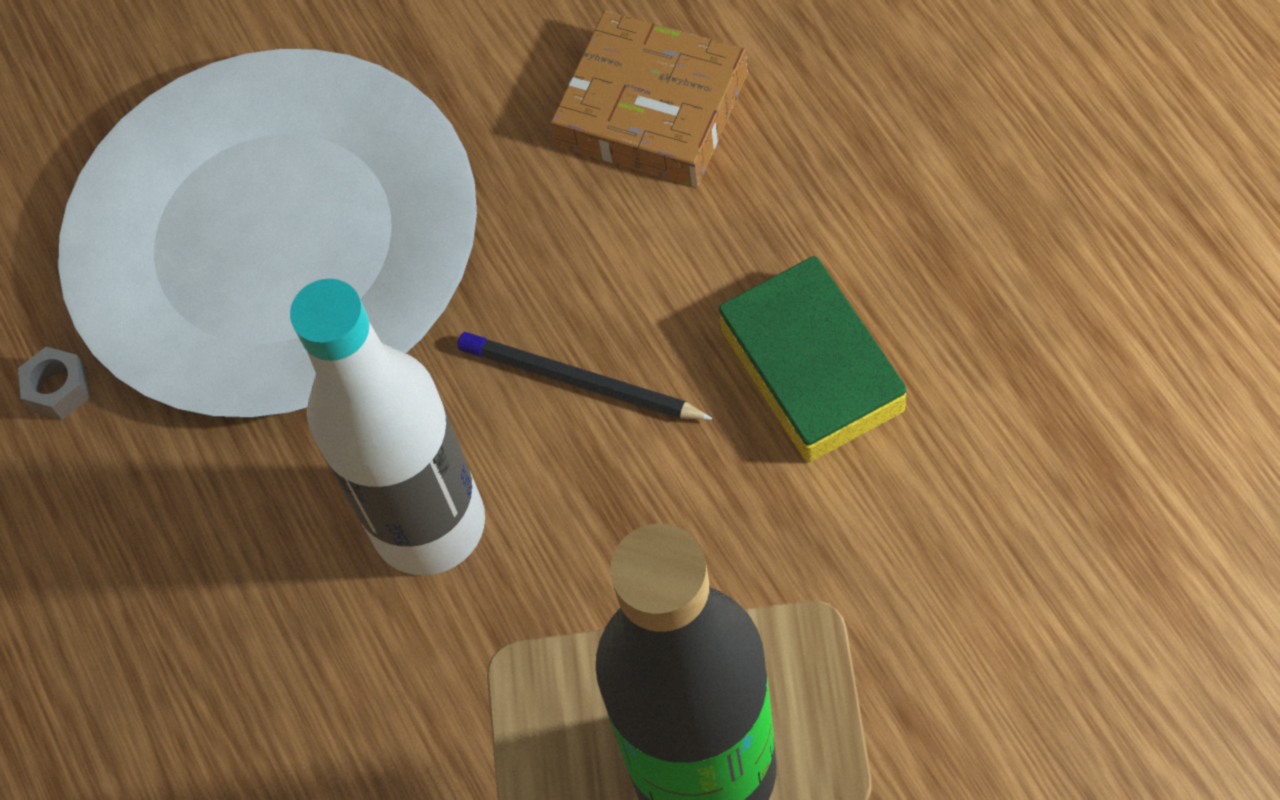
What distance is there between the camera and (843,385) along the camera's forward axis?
1.041m

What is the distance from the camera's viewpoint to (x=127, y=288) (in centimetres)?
112.4

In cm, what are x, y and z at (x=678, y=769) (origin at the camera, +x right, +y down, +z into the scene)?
(1.4, 13.3, 74.2)

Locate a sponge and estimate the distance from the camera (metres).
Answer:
(812, 358), 1.049 metres

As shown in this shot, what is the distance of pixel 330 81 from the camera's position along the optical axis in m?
1.167

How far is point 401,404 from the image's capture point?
908 millimetres

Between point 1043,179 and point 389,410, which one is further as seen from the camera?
point 1043,179

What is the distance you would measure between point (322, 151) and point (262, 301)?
0.098 m

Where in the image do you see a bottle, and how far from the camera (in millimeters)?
(684, 676), 686 millimeters

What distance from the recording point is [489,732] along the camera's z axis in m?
1.007

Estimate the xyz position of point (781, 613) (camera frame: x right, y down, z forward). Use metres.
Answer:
(0.060, 0.091, 0.875)

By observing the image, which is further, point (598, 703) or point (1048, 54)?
point (1048, 54)

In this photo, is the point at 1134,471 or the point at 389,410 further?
the point at 1134,471

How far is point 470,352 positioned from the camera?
1092 millimetres

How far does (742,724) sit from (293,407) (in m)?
0.429

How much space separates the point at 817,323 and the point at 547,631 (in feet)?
0.687

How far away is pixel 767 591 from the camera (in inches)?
40.38

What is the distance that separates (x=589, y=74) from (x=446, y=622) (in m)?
0.318

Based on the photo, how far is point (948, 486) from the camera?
3.416 feet
